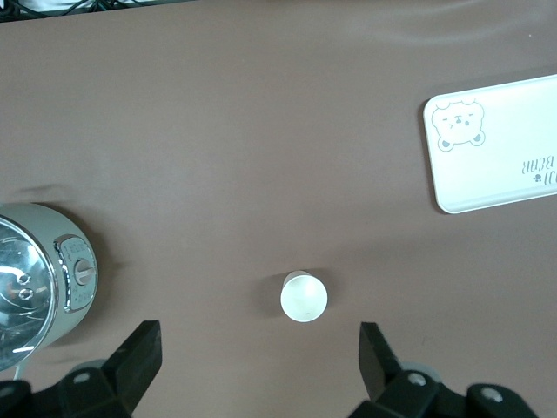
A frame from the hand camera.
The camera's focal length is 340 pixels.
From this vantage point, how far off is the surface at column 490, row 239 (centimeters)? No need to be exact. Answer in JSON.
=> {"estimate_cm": 65}
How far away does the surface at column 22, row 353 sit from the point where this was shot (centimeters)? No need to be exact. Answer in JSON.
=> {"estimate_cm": 49}
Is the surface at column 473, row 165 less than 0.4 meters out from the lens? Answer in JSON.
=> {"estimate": false}
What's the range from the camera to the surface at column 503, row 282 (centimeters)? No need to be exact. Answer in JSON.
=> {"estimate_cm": 65}
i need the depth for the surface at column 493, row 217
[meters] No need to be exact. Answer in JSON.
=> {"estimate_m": 0.64}
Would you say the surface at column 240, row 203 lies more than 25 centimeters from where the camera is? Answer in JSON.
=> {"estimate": true}
